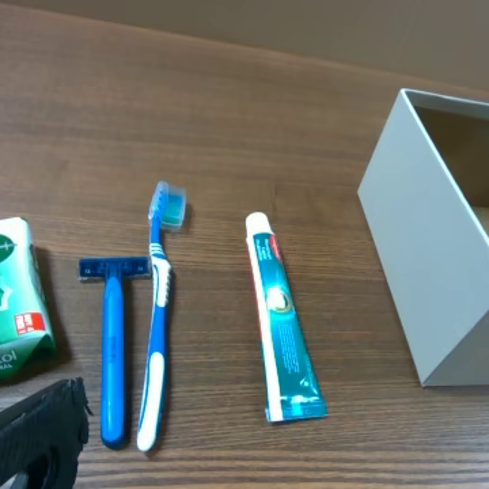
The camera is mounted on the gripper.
Query: find the forward offset of the blue razor at column 99, row 269 from the fingertips along the gripper's pointing direction
Tell me briefly.
Result: Estimated 164 millimeters.
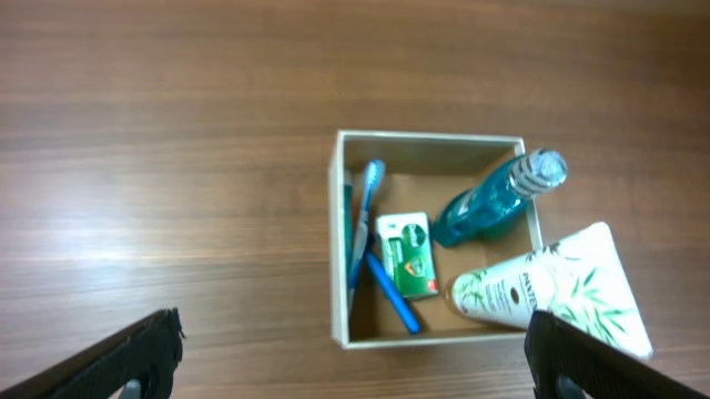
Query: find the forward offset of the toothbrush at column 373, row 177 from the fingertips along the gripper's pointing direction
Tell me briefly.
Result: Estimated 289 millimeters.
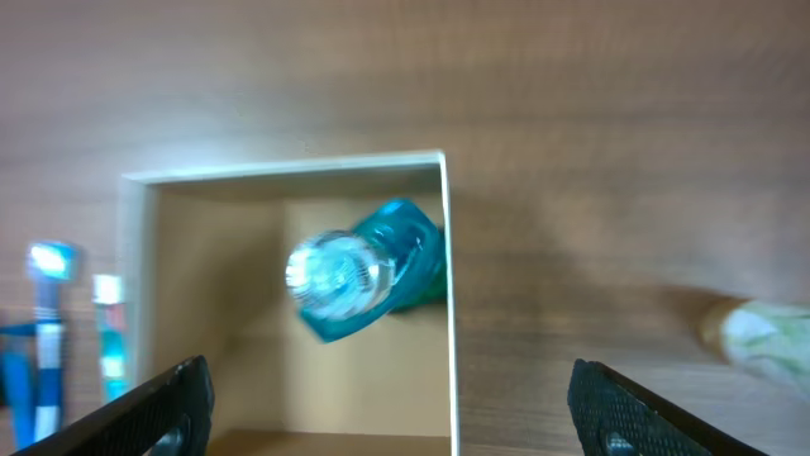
Query: find the forward offset of the toothbrush at column 52, row 255 from the fingertips along the gripper's pointing direction
Tell me briefly.
Result: Estimated 243 millimeters.
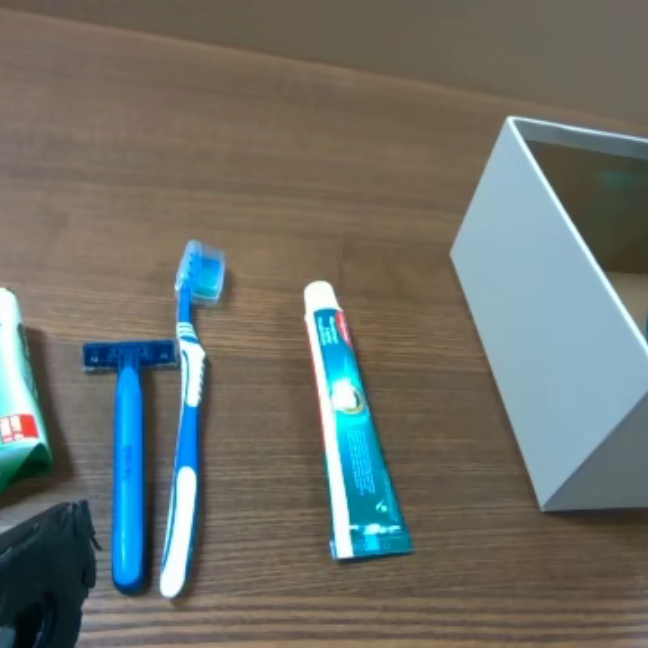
Query: find the forward offset of the toothbrush at column 202, row 261 from the fingertips along the gripper's pointing direction
Tell me briefly.
Result: Estimated 233 millimeters.
